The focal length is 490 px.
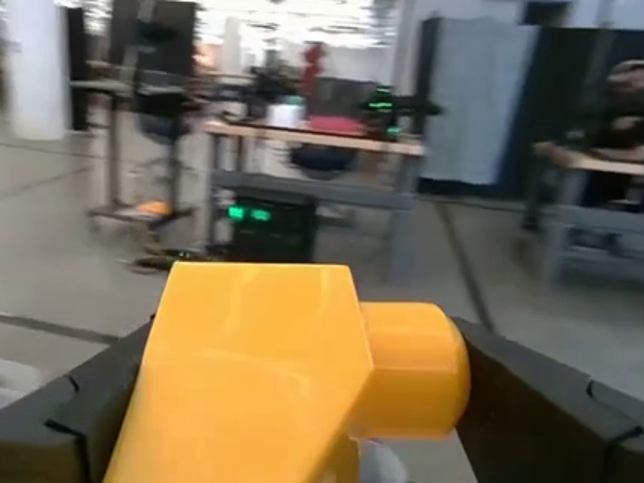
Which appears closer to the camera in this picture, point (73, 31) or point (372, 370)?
point (372, 370)

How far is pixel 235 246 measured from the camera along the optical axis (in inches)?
116.53

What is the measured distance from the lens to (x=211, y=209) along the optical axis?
3144mm

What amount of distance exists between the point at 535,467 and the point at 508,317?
119.73 inches

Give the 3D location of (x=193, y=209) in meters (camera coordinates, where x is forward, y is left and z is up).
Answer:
(3.569, 0.951, 0.233)

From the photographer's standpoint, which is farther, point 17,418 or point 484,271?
point 484,271

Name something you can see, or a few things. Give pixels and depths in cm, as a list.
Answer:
- yellow brick (264,379): 7.7 cm

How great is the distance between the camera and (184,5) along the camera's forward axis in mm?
2824

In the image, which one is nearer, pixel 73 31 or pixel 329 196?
pixel 329 196

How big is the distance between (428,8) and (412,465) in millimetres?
4105

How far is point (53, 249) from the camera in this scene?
298.0 centimetres

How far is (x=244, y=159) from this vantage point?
3219 mm

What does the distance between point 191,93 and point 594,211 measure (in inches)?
101.94

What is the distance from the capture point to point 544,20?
4.621m

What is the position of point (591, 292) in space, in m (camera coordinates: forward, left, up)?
(3.464, -1.761, -0.343)

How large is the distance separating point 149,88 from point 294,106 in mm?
907

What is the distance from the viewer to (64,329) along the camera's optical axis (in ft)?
7.098

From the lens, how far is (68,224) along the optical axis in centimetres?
341.1
